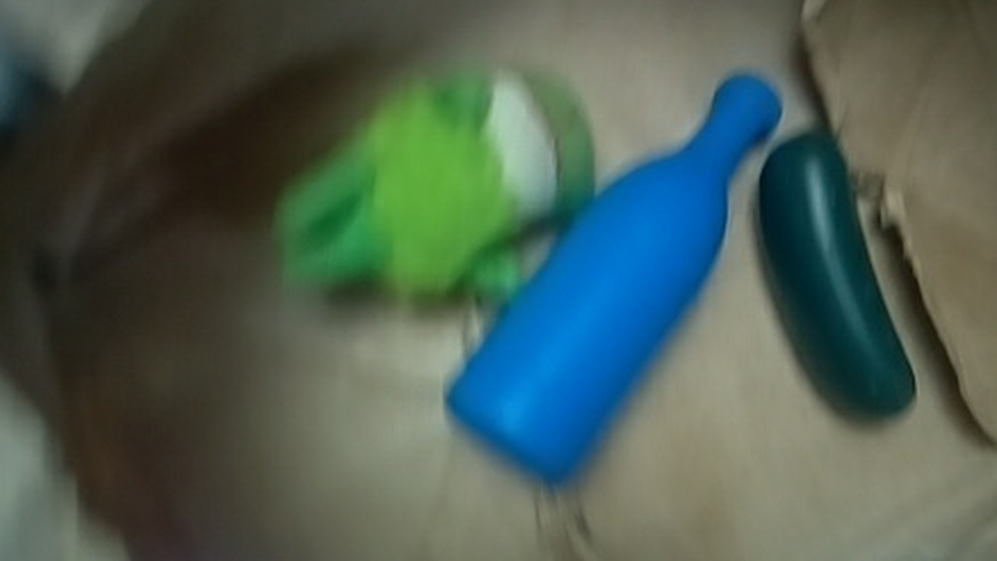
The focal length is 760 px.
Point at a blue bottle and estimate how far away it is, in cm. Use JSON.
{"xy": [573, 345], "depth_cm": 15.6}
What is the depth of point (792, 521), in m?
0.189
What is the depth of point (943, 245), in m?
0.188
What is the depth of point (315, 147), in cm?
18.6
